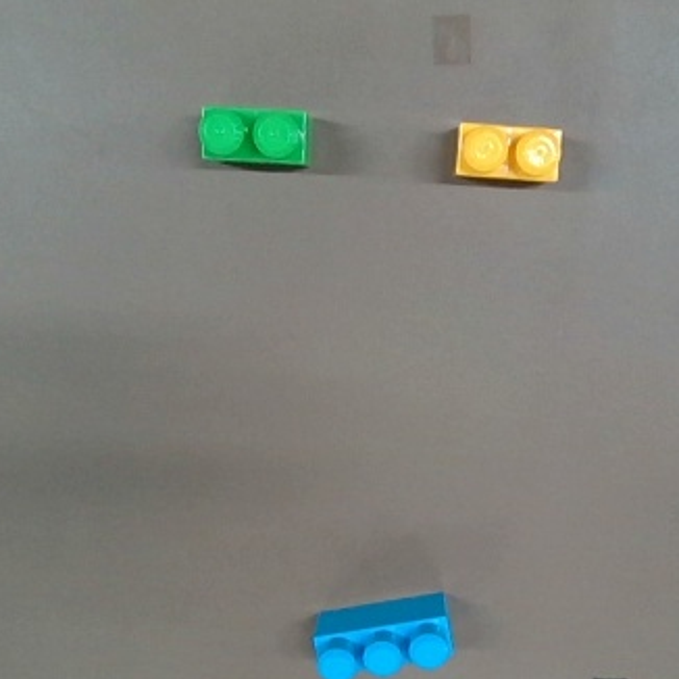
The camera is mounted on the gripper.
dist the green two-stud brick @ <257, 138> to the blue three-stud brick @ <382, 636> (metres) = 0.337
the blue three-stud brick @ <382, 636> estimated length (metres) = 0.098
